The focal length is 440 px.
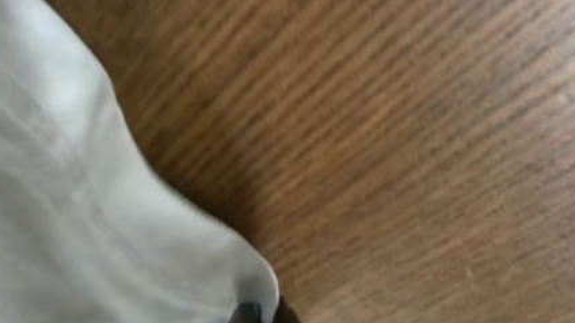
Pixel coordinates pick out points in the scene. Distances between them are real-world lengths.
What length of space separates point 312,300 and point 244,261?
0.060 feet

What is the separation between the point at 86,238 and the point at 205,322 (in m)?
0.032

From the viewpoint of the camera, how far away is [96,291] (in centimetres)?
9.8

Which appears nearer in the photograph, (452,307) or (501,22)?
(501,22)

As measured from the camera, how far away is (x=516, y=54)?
67 mm

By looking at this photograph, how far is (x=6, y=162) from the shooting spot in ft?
0.274

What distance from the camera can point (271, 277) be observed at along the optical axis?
0.093 meters

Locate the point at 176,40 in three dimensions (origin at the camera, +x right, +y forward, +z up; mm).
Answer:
(-18, 70, 20)

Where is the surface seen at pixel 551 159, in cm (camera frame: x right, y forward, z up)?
(4.4, 7.5, 0.0)

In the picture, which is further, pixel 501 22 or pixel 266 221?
pixel 266 221

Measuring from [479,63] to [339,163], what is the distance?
0.027 metres

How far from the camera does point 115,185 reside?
0.270 ft

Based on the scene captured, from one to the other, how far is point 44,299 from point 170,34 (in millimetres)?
73

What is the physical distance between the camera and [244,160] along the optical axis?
80 millimetres

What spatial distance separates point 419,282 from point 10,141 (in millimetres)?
85

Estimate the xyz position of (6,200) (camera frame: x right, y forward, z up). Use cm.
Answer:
(-5.9, 8.8, -0.8)

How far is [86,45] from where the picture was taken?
0.230 feet

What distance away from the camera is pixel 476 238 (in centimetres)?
8.4

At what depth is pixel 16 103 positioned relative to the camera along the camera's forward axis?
7.7 centimetres
